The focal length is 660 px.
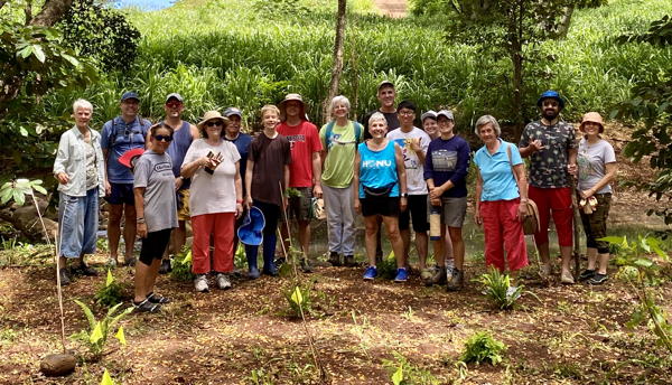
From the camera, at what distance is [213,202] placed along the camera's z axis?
19.1 ft

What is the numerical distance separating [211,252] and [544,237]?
3202 millimetres

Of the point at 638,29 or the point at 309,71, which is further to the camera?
the point at 638,29

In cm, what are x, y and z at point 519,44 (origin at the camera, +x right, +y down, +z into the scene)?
(285, -231, 1025)

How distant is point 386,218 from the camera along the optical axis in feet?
20.5

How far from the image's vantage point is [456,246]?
601 cm

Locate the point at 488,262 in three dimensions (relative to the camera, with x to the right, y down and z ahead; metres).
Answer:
(1.34, 0.61, 5.78)

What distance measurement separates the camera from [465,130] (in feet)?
45.2

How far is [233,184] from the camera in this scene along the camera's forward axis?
5977 mm

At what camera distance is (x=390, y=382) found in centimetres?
388

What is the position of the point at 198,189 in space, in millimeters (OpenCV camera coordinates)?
(-1215, -25, 5832)

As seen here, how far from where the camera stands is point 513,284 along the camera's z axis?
18.6 ft

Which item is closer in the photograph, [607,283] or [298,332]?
[298,332]

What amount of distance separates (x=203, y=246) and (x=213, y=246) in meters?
0.59

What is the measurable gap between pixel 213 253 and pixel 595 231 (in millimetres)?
3614

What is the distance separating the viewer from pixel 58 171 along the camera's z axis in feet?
18.9

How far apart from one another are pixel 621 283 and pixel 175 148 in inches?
174

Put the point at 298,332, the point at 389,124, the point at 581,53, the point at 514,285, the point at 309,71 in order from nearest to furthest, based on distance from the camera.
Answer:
the point at 298,332
the point at 514,285
the point at 389,124
the point at 309,71
the point at 581,53

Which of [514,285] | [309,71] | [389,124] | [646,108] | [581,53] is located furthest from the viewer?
[581,53]

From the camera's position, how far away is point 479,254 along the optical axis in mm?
8242

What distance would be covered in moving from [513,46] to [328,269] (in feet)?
18.0

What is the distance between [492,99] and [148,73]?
7.13m
